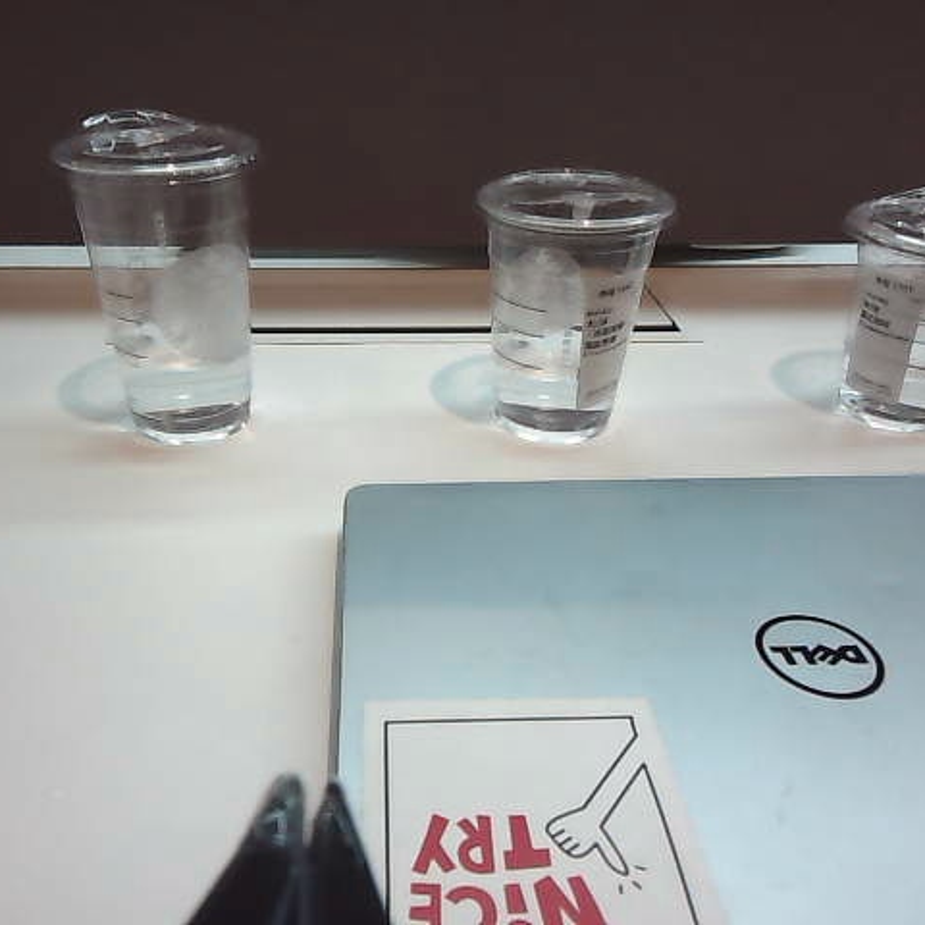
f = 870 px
- how far from the laptop seen at 669,634 are the gripper tips right now
In metres, please. Return JSON.
- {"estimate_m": 0.242}
